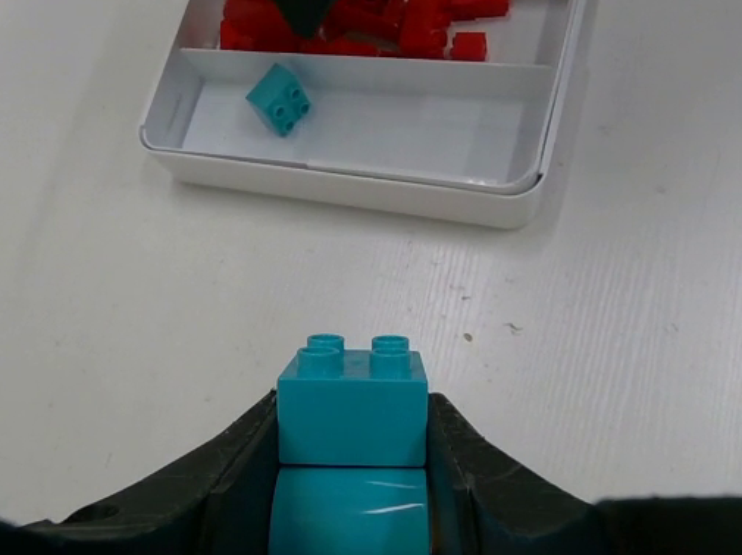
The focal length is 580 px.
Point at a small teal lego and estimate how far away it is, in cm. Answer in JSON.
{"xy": [279, 102], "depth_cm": 37.7}
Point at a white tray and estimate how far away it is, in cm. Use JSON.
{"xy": [450, 141], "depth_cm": 37.0}
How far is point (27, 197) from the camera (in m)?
0.452
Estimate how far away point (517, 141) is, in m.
0.359
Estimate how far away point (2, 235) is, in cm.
44.9
